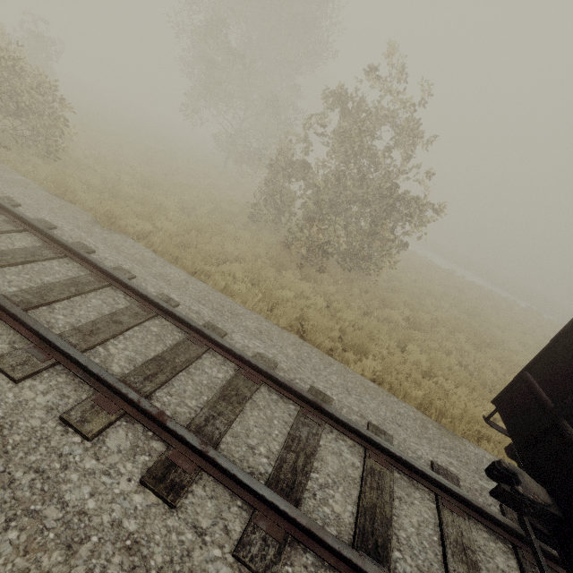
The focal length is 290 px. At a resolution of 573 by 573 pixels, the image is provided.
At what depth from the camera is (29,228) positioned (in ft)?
17.3

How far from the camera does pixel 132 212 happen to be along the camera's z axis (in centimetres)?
920

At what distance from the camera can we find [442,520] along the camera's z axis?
349 centimetres

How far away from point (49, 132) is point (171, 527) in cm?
1301

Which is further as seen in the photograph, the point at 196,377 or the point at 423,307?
the point at 423,307

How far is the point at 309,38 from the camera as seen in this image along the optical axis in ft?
60.1

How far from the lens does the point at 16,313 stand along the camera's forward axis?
3.41 metres

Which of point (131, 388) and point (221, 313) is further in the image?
point (221, 313)

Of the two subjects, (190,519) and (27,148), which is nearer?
(190,519)

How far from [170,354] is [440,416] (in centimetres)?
532

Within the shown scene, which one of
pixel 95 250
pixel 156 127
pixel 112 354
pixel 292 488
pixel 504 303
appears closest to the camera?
pixel 292 488

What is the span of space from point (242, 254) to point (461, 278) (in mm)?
20597

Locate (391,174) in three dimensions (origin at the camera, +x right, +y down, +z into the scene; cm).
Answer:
(386, -413, 1052)

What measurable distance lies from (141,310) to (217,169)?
2034 cm

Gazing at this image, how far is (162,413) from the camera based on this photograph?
306 centimetres

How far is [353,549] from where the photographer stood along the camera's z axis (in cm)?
266

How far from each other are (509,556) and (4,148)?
14.8 m

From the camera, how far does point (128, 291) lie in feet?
15.9

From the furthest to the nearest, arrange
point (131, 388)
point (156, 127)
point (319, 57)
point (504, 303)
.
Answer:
point (156, 127) > point (504, 303) > point (319, 57) > point (131, 388)

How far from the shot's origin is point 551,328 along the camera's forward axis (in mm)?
20734

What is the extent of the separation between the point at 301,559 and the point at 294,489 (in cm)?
56
